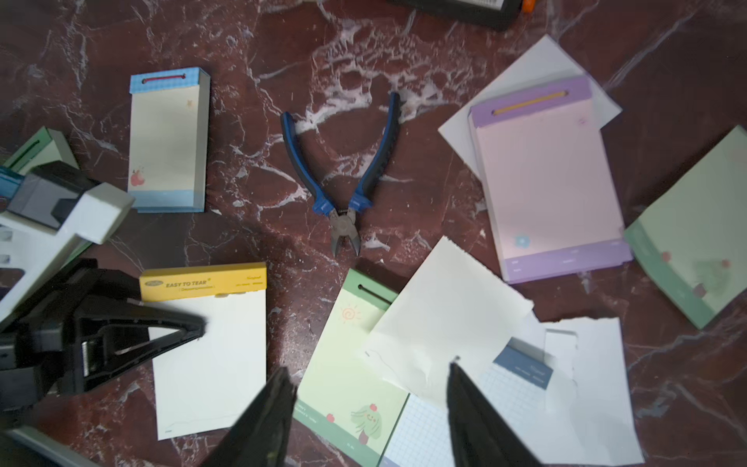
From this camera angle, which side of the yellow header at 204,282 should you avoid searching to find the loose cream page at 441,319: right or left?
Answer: left
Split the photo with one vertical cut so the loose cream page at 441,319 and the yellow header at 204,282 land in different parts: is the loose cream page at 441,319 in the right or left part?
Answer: right
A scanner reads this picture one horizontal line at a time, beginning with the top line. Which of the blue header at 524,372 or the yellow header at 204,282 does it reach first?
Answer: the yellow header
